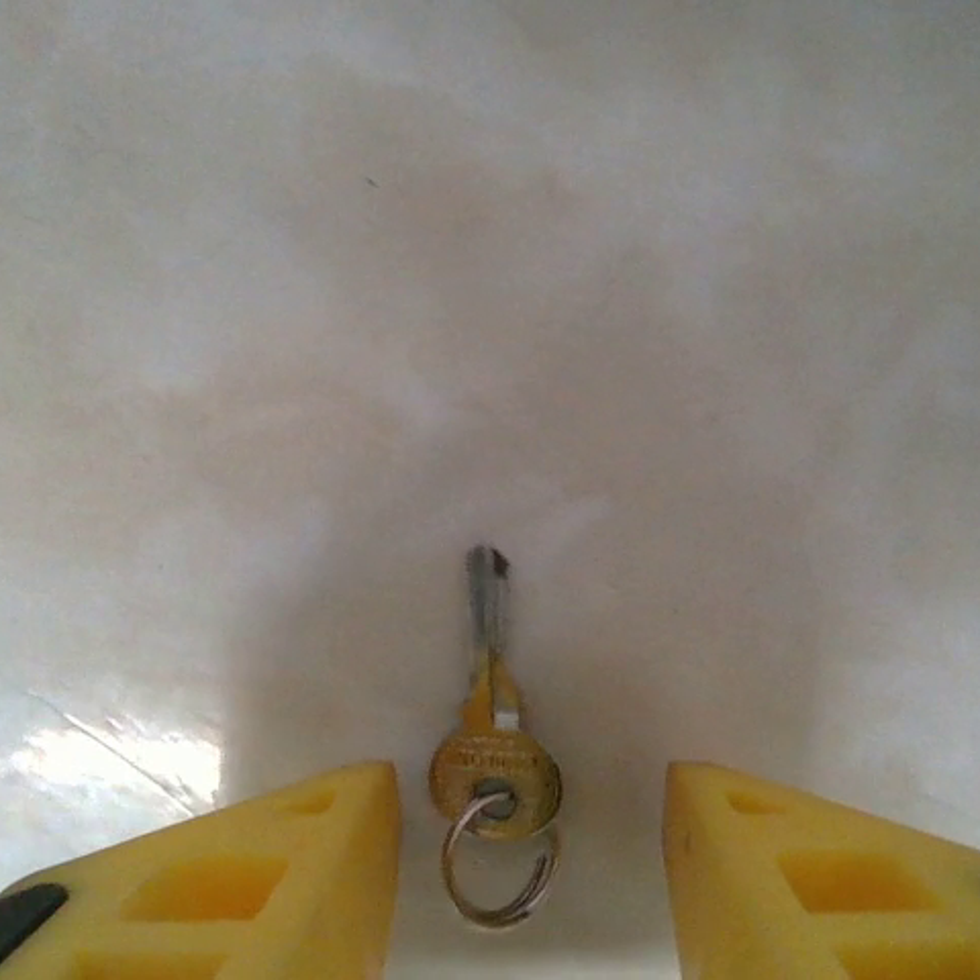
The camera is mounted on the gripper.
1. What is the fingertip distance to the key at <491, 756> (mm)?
8 millimetres
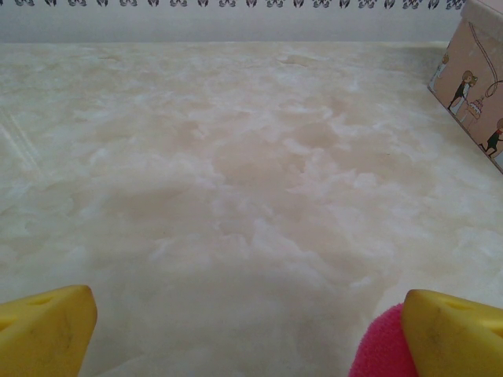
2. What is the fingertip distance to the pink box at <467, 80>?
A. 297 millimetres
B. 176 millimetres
A
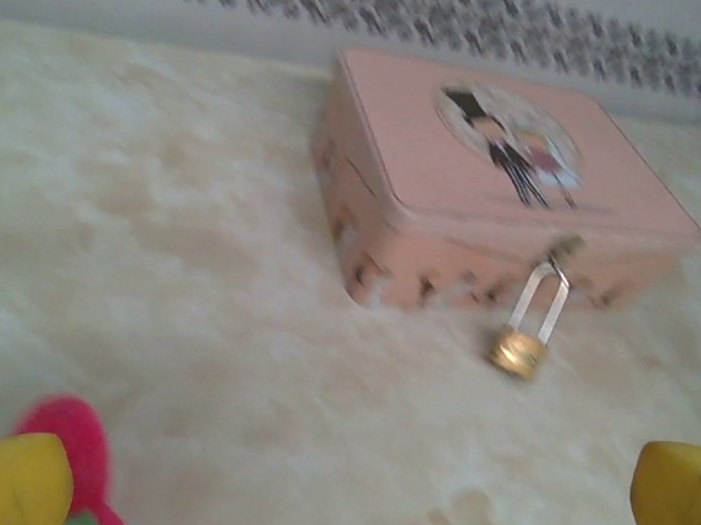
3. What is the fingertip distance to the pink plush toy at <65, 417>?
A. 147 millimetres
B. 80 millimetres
A
